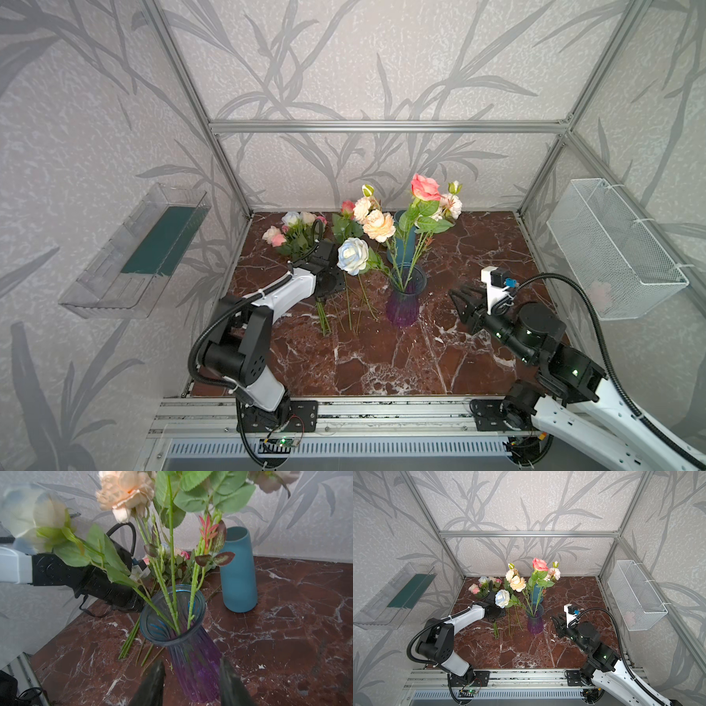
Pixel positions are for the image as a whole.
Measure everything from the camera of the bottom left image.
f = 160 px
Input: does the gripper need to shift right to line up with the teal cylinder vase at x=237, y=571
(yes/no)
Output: yes
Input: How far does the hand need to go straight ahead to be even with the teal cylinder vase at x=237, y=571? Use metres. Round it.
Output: approximately 0.28 m
